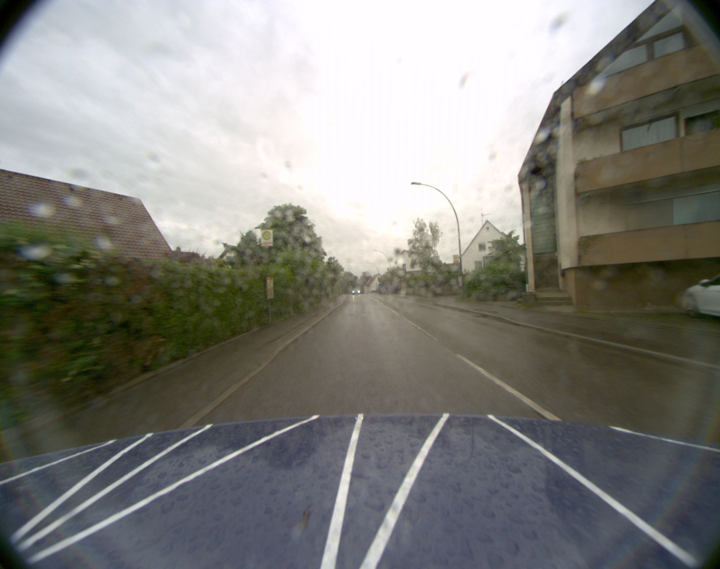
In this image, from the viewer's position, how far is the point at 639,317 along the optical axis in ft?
28.5

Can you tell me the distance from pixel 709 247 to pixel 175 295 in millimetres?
14266

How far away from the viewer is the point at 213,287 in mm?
6065

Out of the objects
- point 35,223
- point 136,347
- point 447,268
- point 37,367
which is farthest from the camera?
point 447,268

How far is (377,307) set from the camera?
1934 centimetres

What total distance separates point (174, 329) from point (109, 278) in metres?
1.42

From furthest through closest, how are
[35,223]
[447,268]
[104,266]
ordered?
[447,268] > [35,223] > [104,266]

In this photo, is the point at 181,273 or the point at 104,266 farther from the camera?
the point at 181,273

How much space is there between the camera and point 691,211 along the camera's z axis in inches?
338

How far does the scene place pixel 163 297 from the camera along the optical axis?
456 centimetres

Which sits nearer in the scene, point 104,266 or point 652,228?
point 104,266

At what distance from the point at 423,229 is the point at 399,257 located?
1909 centimetres

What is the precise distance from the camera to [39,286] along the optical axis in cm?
288

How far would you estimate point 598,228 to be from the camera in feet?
31.8

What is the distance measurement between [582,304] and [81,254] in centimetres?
1419

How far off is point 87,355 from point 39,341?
626 millimetres

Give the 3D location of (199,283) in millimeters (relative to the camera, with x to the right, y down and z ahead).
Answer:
(-3573, -76, 5582)

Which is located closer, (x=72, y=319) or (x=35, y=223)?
(x=72, y=319)

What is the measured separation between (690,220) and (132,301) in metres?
15.5

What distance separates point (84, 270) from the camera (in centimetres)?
334

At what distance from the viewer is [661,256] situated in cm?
812

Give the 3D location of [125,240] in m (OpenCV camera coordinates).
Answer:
(-13.89, -2.76, 14.91)

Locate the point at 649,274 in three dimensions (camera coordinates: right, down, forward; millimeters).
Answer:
(10282, -439, 9014)
